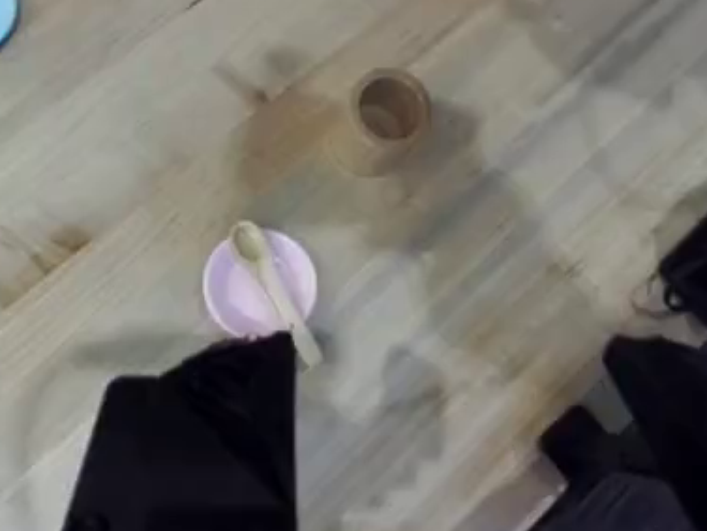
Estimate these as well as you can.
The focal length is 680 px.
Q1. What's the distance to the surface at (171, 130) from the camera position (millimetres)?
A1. 483 mm or so.

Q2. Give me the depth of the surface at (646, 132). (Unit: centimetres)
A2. About 57.6 cm.

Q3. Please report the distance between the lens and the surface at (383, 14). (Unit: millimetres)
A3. It's 537 mm away.

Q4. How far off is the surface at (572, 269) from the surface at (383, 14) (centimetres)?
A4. 24.4 cm or so.

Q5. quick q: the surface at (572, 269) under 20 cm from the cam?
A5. no

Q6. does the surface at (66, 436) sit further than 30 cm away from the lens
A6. yes

